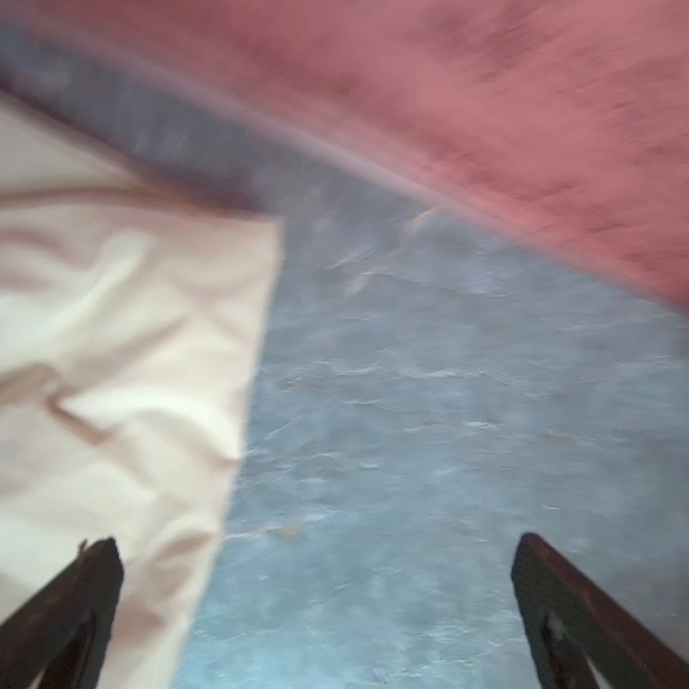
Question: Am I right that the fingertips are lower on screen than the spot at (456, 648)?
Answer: No.

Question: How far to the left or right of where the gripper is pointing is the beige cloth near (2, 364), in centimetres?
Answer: Just about 15.2 centimetres to the left.

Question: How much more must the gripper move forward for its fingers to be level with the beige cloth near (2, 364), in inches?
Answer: Approximately 4.3 inches.

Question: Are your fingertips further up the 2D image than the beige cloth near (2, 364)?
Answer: No.

